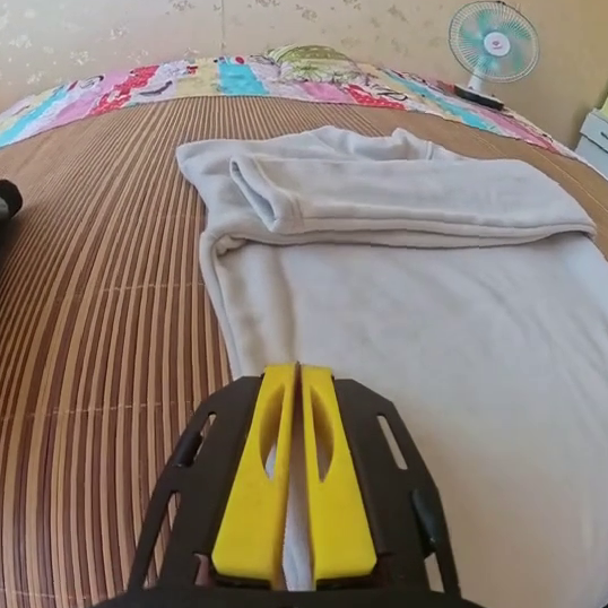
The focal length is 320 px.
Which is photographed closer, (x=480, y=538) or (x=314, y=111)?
(x=480, y=538)

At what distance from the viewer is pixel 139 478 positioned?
140 mm

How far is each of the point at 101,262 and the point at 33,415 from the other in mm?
145

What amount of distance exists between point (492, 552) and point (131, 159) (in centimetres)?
57.5

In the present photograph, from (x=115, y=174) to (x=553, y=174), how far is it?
94.5 centimetres

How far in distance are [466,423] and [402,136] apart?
47.8 cm

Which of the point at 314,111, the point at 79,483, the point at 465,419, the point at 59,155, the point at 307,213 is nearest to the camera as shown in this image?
the point at 79,483

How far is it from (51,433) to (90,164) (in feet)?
1.389

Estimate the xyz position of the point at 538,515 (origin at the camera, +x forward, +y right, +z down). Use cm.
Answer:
(14.0, 15.5, 12.6)

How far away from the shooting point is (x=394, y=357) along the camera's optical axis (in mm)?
213

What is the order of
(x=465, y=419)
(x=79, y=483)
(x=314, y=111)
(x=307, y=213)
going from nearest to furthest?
(x=79, y=483) < (x=465, y=419) < (x=307, y=213) < (x=314, y=111)

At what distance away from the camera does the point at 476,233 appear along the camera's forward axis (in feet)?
1.064

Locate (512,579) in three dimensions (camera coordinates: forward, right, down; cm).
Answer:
(11.4, 12.6, 15.1)

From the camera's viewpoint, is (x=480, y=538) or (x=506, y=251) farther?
(x=506, y=251)

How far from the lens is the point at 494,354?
8.88 inches

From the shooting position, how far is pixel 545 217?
0.335m

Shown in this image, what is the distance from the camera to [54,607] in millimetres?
81

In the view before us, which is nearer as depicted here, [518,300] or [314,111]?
[518,300]

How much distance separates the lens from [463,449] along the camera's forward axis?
0.171 meters

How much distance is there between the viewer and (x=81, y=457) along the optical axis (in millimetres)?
142

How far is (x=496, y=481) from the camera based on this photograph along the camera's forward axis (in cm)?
15.7

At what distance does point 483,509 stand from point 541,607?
8.4cm

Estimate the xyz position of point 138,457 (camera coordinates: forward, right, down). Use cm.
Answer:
(14.8, -9.3, 8.1)
